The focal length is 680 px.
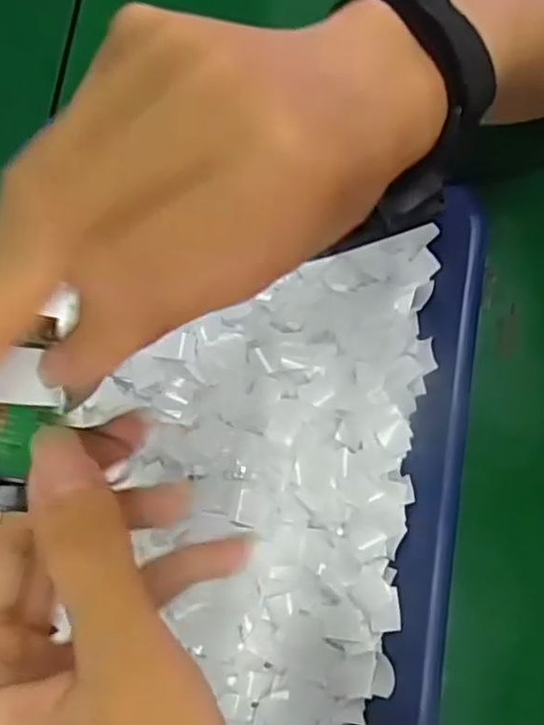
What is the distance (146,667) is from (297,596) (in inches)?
7.59

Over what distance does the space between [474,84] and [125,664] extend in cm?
19.5

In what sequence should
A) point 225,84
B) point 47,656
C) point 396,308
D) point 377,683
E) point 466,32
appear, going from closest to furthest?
point 225,84 < point 47,656 < point 466,32 < point 377,683 < point 396,308

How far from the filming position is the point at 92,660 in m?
0.152

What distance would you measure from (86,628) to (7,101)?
0.610 meters

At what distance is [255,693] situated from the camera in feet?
1.097

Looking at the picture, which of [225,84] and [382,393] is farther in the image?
[382,393]

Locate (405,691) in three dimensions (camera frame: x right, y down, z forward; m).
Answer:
(0.062, 0.154, 0.314)

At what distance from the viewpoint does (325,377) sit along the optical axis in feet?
1.180

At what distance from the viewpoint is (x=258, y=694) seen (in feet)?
1.096

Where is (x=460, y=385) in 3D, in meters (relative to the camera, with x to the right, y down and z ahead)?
(0.095, 0.013, 0.340)

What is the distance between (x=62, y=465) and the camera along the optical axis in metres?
0.162

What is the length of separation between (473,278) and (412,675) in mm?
198

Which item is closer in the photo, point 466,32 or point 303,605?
point 466,32

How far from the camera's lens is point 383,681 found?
325mm

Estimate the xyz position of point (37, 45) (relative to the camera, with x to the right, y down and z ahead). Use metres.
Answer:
(-0.212, -0.285, 0.620)

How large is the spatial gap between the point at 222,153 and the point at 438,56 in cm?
10.9

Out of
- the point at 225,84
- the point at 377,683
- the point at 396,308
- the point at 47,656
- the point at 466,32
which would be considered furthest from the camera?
the point at 396,308

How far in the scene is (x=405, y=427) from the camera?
0.349m

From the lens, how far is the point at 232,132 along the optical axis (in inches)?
5.50

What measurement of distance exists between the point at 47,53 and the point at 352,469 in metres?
0.506

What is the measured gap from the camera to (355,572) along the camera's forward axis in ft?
1.103
